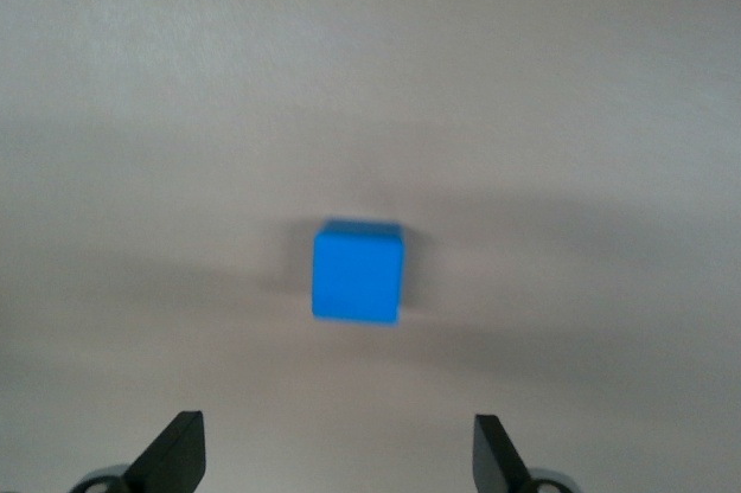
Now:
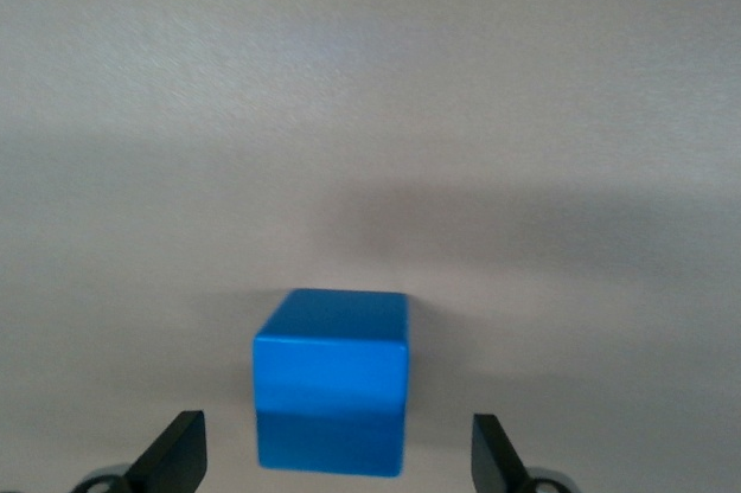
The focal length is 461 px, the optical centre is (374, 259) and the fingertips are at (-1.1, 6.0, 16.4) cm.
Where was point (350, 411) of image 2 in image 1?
[368, 287]
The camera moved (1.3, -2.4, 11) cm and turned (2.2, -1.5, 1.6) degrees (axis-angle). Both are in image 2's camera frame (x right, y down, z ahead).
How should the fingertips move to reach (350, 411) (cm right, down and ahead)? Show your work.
Match in image 1: (368, 287)
Lens distortion: small
Without the rotation = (368, 287) rotated by (-2.2, 1.5, -1.6) degrees = (381, 305)
Disparity in y = 305 - 411 = -106 px
Pixels from centre = 305 - 259 = 46 px
Depth = (focal length * move down - pixels from centre * move ahead) / disparity = (461 * (-2.4) - 46 * 11) / (-106) = (-1106.4 - 506) / (-106) = -1612.4 / (-106) = 15.2 cm
Right of the camera = (x - centre x) * depth / focal length = (350 - 374) * 15.2 / 461 = -0.8 cm
Down from the camera = (y - centre y) * depth / focal length = (411 - 259) * 15.2 / 461 = 5.0 cm
Offset = (right, down, depth) - fingertips = (-0.8, 5.0, 15.2) - (-1.1, 6.0, 16.4) = (0.3, -1.0, -1.2) cm
Between the fingers? yes
